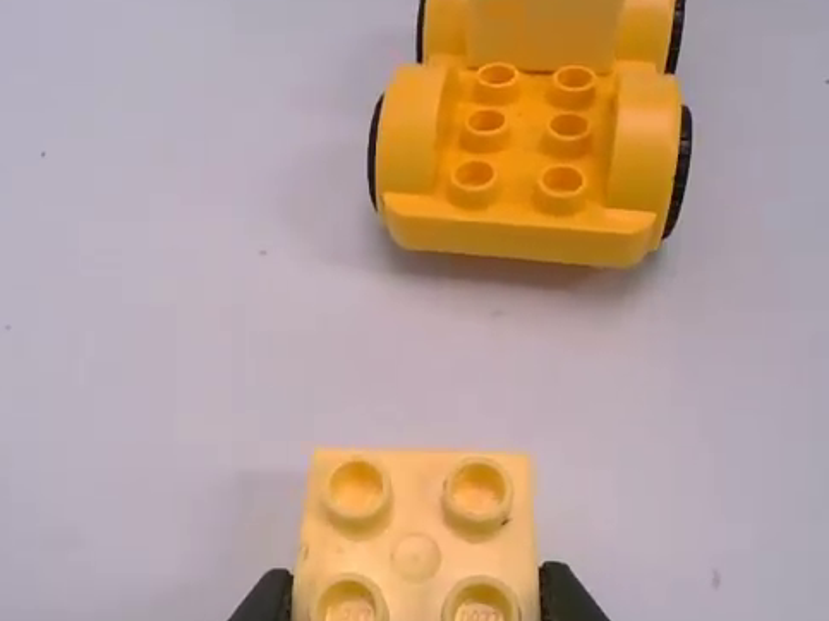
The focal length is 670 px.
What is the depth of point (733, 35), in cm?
18.7
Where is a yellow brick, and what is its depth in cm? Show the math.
Position in the image: (546, 6)
Endpoints: (469, 9), (622, 9)
Apparent size = 622 - 469 = 153 px
Real size ≈ 3.1 cm
Distance from the camera = focal length * real size / apparent size = 670 * 3.1 / 153 = 13.6 cm
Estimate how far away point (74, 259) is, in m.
0.158
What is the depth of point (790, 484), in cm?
11.3
